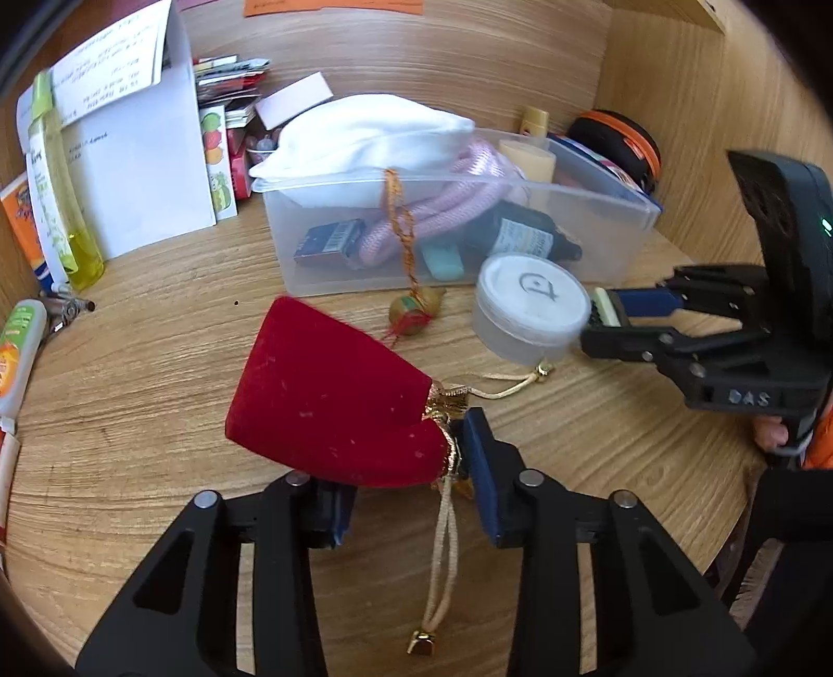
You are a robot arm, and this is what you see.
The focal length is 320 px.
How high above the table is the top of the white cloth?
11 centimeters
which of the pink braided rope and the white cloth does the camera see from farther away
the pink braided rope
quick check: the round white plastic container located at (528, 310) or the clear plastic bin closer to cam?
the round white plastic container
